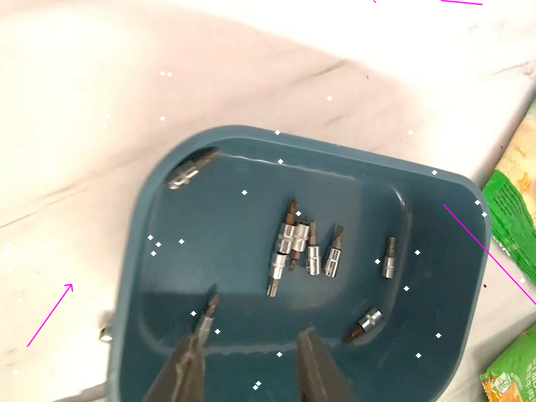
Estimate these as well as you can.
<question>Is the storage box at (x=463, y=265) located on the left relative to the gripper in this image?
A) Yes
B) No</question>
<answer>B)</answer>
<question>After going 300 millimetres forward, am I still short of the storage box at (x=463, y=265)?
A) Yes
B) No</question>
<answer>B)</answer>
